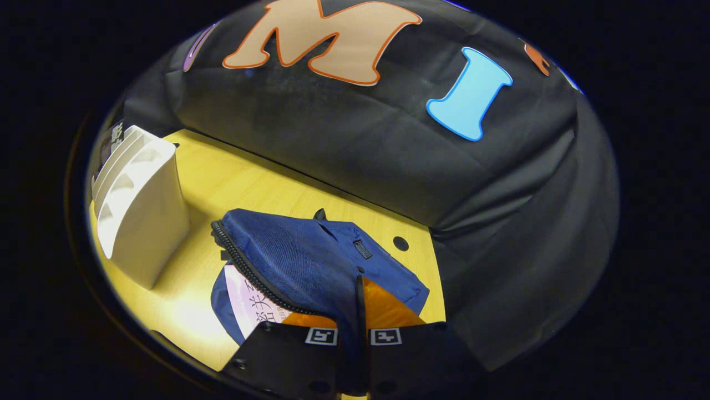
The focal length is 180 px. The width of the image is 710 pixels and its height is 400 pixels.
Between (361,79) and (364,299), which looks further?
(361,79)

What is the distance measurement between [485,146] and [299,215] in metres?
0.494

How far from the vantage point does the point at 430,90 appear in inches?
10.73

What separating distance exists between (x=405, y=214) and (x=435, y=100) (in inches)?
14.94

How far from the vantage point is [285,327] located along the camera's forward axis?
0.201ft

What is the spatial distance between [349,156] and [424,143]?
18.3 cm

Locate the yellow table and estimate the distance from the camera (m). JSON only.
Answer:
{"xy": [233, 183], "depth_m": 0.376}

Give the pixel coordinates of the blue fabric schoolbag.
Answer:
(311, 261)

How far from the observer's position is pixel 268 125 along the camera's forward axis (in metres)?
0.374

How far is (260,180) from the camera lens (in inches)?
17.07

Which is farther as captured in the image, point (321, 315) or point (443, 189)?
point (443, 189)

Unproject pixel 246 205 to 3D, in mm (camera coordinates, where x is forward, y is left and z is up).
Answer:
(348, 246, -2)

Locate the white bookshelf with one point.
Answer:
(144, 223)

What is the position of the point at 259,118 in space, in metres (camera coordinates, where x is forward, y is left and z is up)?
(0.358, 0.248, 0.252)

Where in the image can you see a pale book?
[250,303]

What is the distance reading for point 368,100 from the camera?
1.021ft

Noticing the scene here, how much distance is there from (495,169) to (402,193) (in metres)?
0.285

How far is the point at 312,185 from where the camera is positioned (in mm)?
513

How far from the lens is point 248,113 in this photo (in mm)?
346

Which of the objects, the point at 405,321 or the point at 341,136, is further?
the point at 341,136

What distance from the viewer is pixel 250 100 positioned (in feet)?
1.037
